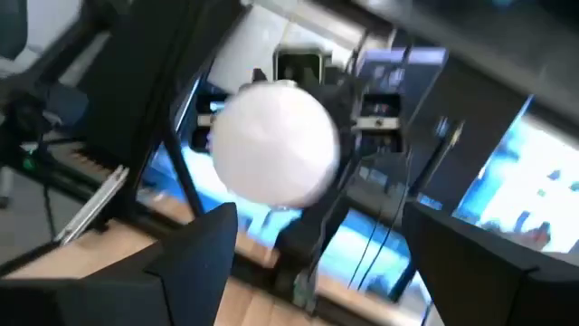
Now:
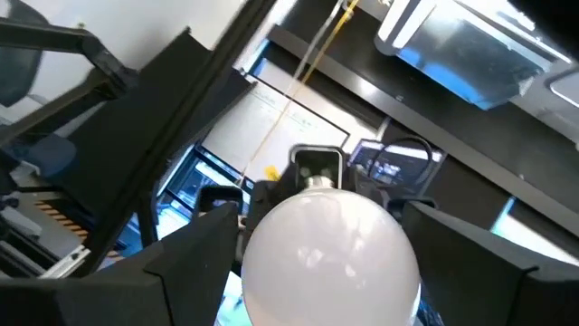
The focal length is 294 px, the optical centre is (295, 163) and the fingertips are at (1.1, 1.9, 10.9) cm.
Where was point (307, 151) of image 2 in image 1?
[289, 55]
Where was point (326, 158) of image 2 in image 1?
[310, 62]
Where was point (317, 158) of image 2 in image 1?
[302, 61]
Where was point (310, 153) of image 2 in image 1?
[294, 57]
